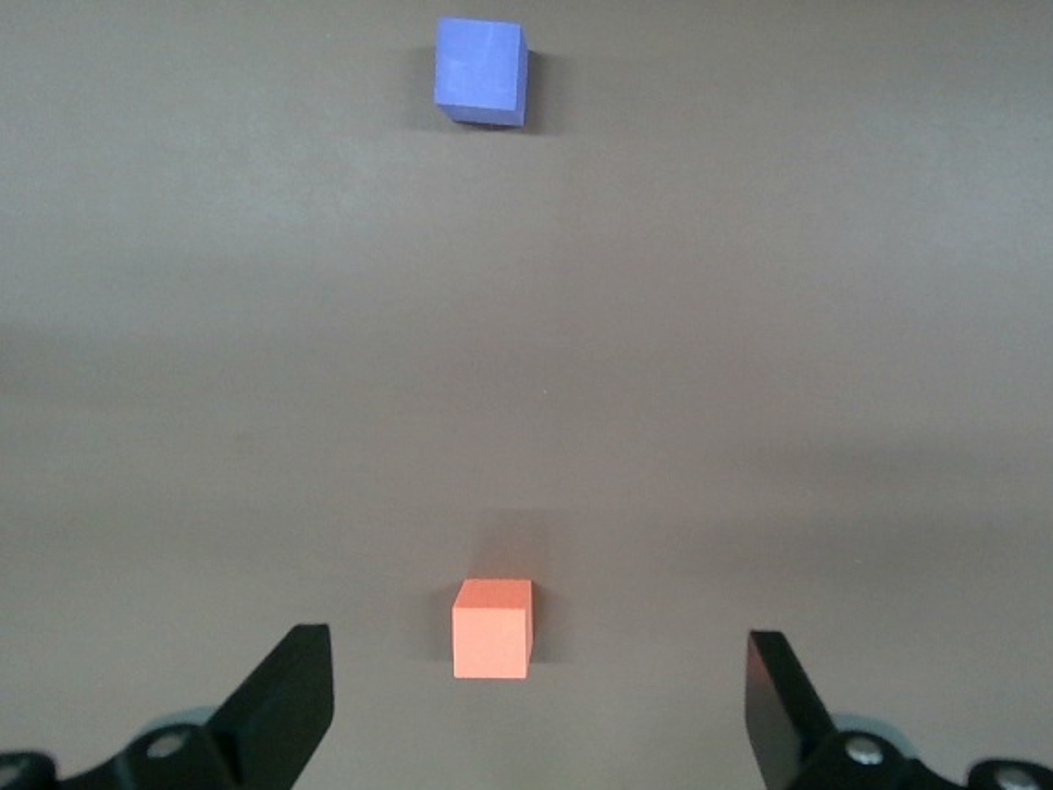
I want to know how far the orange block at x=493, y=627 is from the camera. ~58.6 cm
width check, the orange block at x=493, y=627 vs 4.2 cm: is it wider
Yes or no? yes
